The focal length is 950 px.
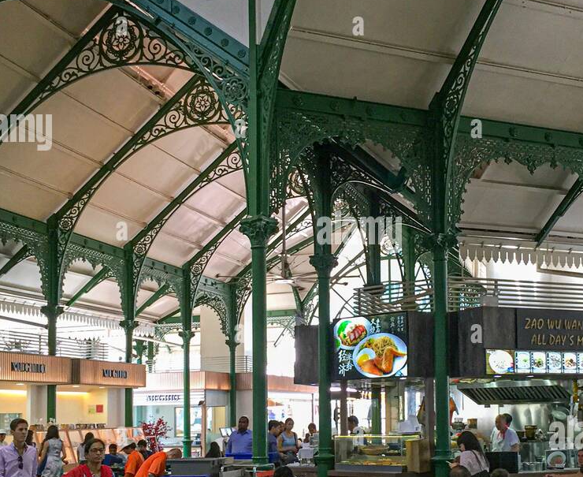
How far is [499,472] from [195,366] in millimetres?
32420

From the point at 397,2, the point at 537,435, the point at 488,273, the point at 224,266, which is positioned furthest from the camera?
the point at 224,266

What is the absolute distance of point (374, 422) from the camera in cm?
1915

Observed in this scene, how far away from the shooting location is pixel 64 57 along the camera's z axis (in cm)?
1889

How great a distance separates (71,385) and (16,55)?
1099cm

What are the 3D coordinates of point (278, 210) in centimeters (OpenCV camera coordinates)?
(-23, -50, 1754)

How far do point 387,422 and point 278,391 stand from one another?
2104 centimetres

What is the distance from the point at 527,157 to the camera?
1669cm

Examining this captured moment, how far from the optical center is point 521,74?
15.8 meters

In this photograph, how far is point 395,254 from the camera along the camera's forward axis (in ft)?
71.2

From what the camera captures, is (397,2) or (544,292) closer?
(397,2)

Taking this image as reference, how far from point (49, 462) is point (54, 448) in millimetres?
258

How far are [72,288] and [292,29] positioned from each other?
1701 cm

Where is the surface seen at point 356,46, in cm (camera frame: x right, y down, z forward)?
(99, -292, 1457)

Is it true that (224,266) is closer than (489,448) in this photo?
No

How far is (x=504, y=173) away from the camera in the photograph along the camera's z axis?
747 inches

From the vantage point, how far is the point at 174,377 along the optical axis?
39.0 m

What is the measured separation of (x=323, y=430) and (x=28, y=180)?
9572 mm

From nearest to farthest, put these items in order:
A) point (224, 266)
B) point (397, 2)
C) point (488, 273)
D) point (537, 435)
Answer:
1. point (397, 2)
2. point (537, 435)
3. point (488, 273)
4. point (224, 266)

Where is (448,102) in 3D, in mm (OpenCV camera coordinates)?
(2554, -2214, 15404)

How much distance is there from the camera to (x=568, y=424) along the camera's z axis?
18.0 m

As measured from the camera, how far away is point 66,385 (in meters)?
26.2

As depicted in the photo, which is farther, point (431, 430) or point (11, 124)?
point (11, 124)
